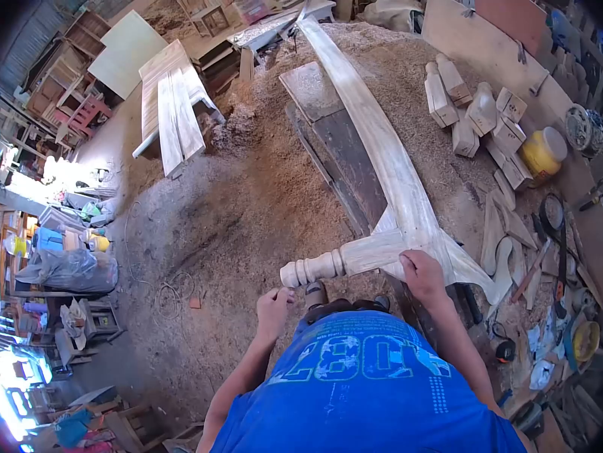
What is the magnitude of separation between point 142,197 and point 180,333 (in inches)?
50.40

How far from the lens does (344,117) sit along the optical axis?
734mm

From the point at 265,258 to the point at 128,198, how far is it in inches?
64.39

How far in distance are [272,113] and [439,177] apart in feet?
4.219

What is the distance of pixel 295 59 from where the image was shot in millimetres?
1283

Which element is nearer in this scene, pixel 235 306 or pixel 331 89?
pixel 331 89

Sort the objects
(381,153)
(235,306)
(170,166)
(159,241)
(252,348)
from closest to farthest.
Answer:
1. (252,348)
2. (381,153)
3. (170,166)
4. (235,306)
5. (159,241)

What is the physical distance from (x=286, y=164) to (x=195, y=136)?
740 mm

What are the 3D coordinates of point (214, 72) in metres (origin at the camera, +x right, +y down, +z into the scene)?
(-0.872, -1.541, 1.823)

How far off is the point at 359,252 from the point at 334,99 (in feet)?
1.884

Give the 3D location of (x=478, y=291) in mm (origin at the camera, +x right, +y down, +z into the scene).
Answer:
(524, 191, 520)

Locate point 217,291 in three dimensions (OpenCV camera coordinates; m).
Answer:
(-0.567, 0.434, 1.455)

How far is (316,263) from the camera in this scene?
58.1 cm

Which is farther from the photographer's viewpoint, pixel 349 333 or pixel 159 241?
pixel 159 241

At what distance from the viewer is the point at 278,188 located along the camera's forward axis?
1.534 meters

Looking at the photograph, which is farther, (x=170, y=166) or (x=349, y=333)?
(x=170, y=166)

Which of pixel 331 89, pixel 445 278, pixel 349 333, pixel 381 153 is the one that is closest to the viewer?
pixel 349 333

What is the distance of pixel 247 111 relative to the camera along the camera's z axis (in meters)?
1.527

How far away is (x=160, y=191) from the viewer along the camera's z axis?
1762mm

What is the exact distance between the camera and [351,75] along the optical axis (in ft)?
2.421

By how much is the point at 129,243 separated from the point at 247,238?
4.116 feet

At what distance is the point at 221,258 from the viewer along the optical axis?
1475mm

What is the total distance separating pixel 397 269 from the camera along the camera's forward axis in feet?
1.694
